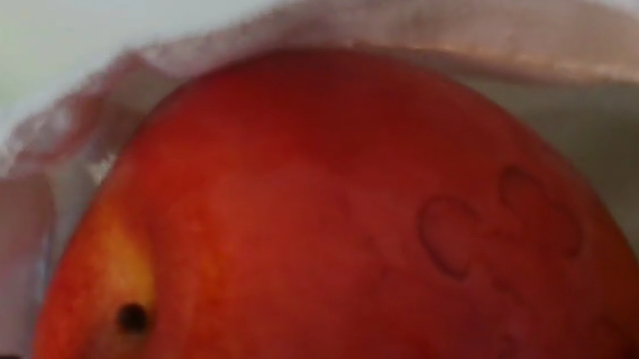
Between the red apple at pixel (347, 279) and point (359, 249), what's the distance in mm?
about 3 mm
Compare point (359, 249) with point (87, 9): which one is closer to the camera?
point (359, 249)
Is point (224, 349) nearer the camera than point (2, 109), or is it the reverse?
point (224, 349)
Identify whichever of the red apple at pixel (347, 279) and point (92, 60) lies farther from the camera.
point (92, 60)
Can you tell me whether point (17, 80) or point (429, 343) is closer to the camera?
point (429, 343)
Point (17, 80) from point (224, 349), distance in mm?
about 110 mm
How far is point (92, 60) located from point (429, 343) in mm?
about 112 mm
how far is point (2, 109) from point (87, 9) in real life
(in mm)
about 25 mm
